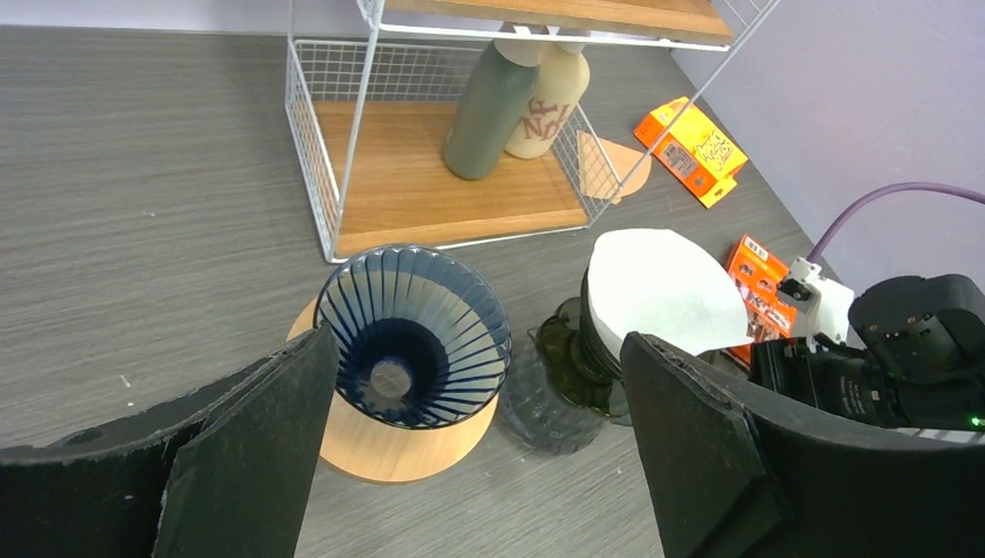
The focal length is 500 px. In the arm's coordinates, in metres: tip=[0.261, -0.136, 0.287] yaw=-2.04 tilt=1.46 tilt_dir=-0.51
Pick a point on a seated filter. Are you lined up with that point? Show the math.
Seated filter: at (411, 308)
Where the gripper would land if it went straight down: (396, 452)
Gap right in the image ≈ -0.002 m
Gap up in the image ≈ 0.075 m
Image right, in the arm's axes = (cos(yaw), sin(yaw)) = (cos(-2.04), sin(-2.04)) = (-0.452, -0.892)
Image up, in the arm's axes = (-sin(yaw), cos(yaw)) = (0.892, -0.452)
Move = gap right * image right + gap up * image up = -0.002 * (-0.452, -0.892) + 0.075 * (0.892, -0.452) = (0.068, -0.032) m
Target = tip + move = (0.261, -0.136) + (0.068, -0.032) = (0.329, -0.168) m
Length of the move = sqrt(0.068^2 + (-0.032)^2) = 0.075 m
Lined up (within 0.02 m)? 0.075 >= 0.02, so no
